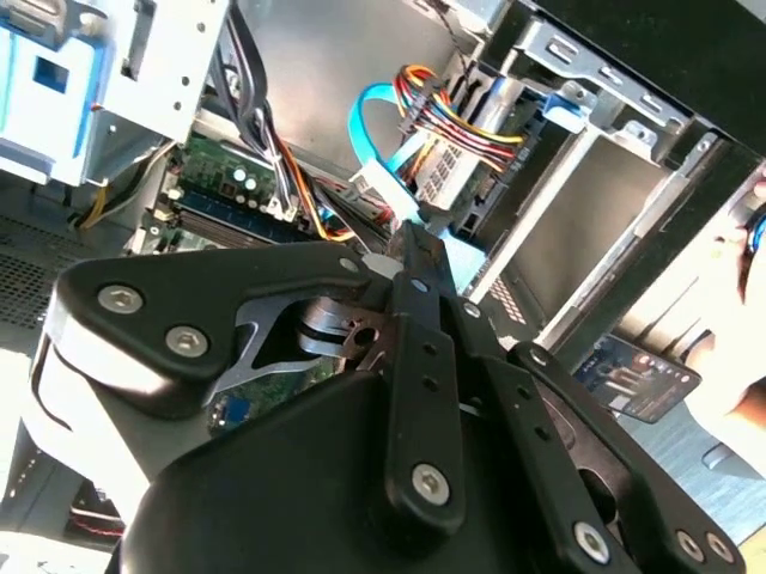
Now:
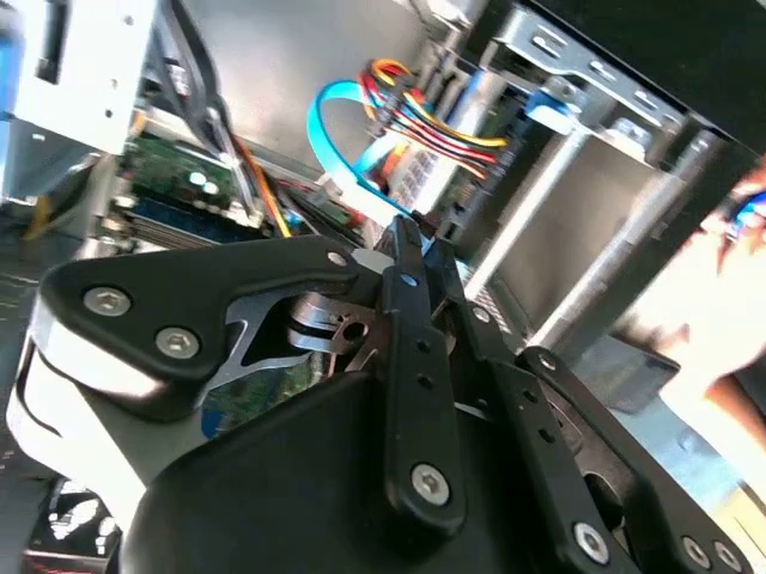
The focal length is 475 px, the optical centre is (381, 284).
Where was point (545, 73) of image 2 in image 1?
[559, 78]
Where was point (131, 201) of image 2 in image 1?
[179, 194]
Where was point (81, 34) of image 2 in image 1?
[161, 39]
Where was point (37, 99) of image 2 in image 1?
[120, 94]
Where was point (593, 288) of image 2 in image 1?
[603, 278]
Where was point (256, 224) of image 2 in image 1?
[291, 219]
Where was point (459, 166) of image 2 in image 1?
[480, 161]
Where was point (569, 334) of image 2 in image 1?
[579, 322]
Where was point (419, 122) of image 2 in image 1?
[446, 121]
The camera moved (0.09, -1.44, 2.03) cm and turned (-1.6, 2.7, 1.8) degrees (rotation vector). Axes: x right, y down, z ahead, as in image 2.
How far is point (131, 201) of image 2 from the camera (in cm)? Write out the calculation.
In image 1: (179, 194)
Lens distortion: small
Corrected for the turn = (179, 194) rotated by (1.6, -2.7, -1.8) degrees = (148, 185)
Shift in x = 148 − 131 = 17 px
Pixels from centre = 148 − 381 = -233 px
Depth = (focal length × move right − pixels from centre × move ahead) ÷ shift = (475 × 0.09 − (-233) × 2.03) ÷ 17 = (42.75 − (-472.99)) ÷ 17 = 515.74 ÷ 17 = 30.3 cm
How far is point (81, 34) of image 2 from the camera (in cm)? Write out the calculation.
In image 1: (161, 39)
Lens distortion: small
Corrected for the turn = (161, 39) rotated by (1.6, -2.7, -1.8) degrees = (121, 23)
Shift in x = 121 − 81 = 40 px
Pixels from centre = 121 − 381 = -260 px
Depth = (focal length × move right − pixels from centre × move ahead) ÷ shift = (475 × 0.09 − (-260) × 2.03) ÷ 40 = (42.75 − (-527.8)) ÷ 40 = 570.55 ÷ 40 = 14.3 cm
